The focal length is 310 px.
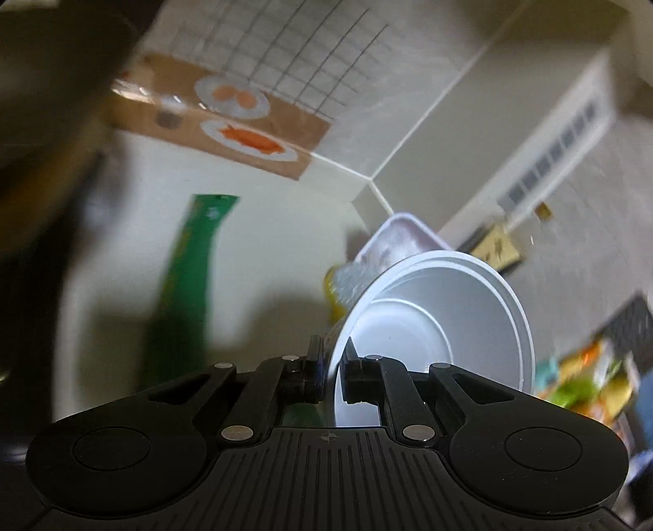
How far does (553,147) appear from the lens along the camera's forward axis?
0.39m

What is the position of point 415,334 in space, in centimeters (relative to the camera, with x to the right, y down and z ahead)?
(5.8, 4.5, 19.3)

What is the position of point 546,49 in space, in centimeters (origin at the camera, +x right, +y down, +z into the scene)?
(36.5, -36.2, 31.8)

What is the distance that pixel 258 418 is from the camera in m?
0.07

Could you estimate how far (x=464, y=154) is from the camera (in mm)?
446

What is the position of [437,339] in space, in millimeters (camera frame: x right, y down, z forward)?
(74, 50, 196)

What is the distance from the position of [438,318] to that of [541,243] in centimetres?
46.5

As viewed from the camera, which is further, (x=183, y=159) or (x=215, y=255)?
(x=183, y=159)

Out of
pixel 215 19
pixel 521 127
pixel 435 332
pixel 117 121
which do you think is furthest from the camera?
pixel 521 127

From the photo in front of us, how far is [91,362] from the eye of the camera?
16.4cm

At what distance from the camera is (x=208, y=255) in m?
0.27

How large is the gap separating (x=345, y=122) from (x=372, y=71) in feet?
0.32

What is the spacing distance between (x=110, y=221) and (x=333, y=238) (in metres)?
0.32

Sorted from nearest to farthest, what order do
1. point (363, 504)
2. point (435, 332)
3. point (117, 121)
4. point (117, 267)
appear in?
point (363, 504)
point (435, 332)
point (117, 267)
point (117, 121)

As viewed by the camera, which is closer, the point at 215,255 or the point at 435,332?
the point at 435,332

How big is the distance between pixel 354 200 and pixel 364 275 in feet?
0.79

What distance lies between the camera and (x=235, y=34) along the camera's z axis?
1.006 ft

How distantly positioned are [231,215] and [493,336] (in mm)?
311

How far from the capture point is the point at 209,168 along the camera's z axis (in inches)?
15.62

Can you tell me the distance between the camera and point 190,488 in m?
0.04

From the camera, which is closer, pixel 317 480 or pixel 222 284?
pixel 317 480

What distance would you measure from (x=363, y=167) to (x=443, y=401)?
54.1 centimetres

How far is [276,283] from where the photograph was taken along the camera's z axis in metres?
0.34
